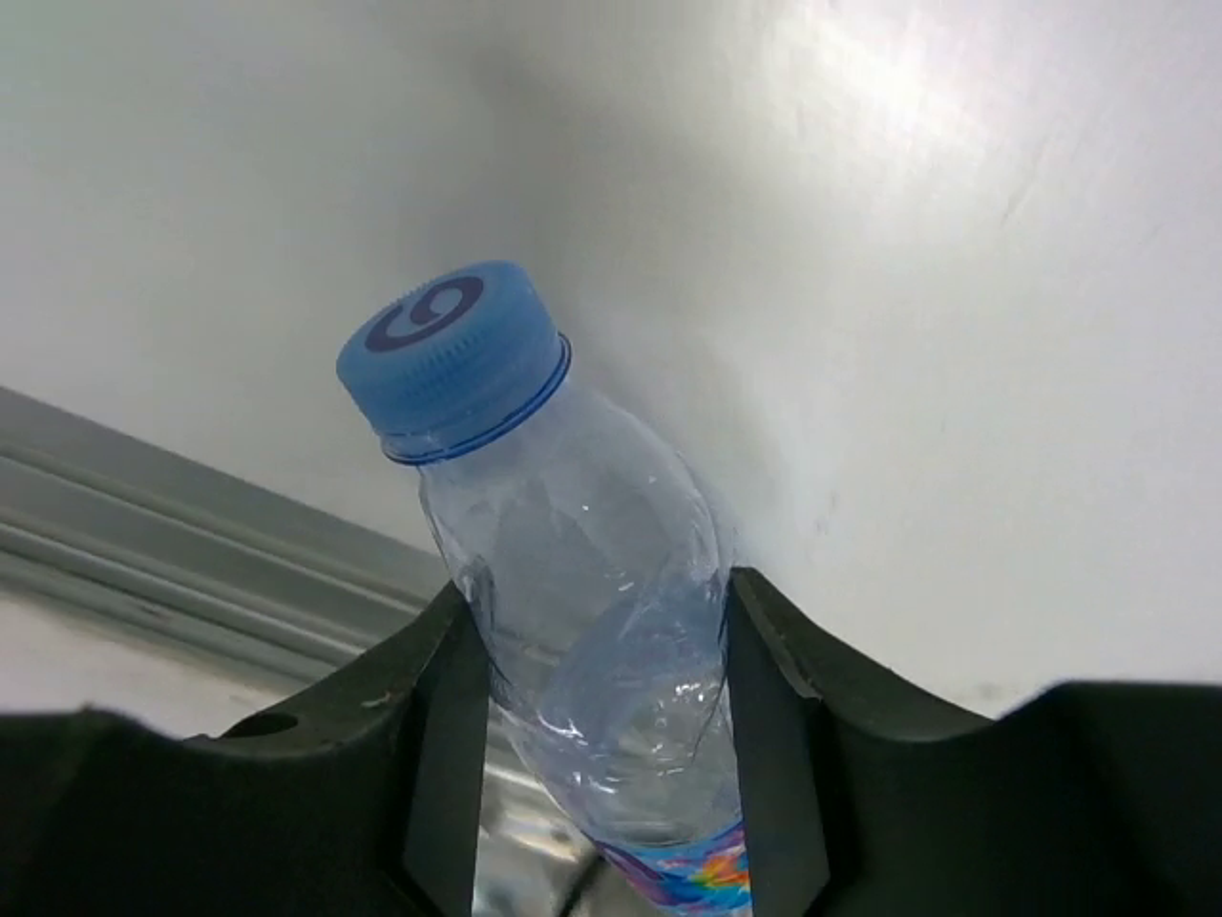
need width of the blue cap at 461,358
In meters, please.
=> Approx. 0.033 m.
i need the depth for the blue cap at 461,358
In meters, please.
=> Approx. 0.112 m.
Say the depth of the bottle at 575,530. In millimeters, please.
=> Approx. 128 mm.
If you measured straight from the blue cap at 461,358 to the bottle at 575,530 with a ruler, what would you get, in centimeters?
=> Approx. 3.5 cm.
